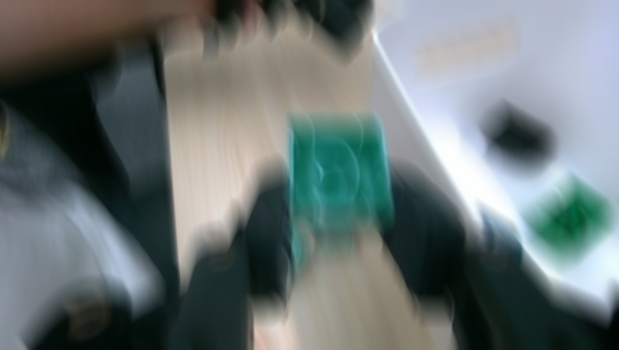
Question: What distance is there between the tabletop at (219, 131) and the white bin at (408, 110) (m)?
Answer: 0.241 metres

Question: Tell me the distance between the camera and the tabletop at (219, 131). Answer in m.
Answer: 0.338 metres

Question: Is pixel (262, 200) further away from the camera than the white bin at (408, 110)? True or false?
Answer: false

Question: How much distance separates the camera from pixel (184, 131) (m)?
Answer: 0.341 metres

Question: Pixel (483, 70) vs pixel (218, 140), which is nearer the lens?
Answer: pixel (483, 70)

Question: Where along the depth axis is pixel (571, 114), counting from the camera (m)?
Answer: 0.251 metres

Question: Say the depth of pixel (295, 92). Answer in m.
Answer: 0.360 metres

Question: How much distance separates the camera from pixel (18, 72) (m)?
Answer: 0.306 metres

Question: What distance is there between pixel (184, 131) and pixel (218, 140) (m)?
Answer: 0.042 metres

